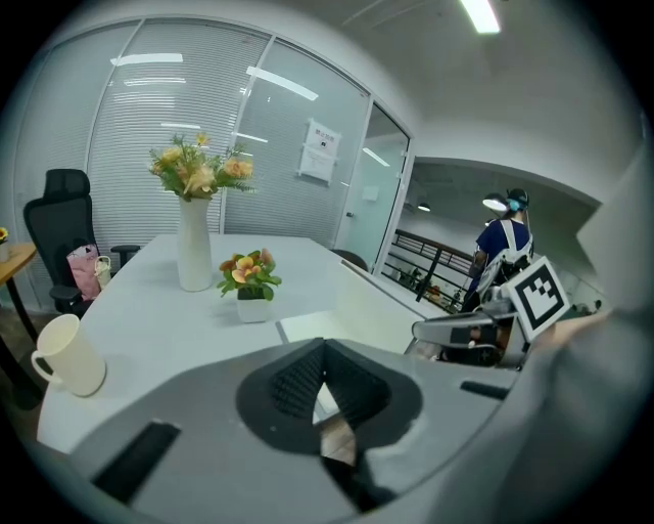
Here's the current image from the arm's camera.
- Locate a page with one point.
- x=308, y=326
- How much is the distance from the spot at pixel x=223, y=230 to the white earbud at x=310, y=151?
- No white earbud in this image.
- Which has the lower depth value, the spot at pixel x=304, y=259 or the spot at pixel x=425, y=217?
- The spot at pixel x=304, y=259.
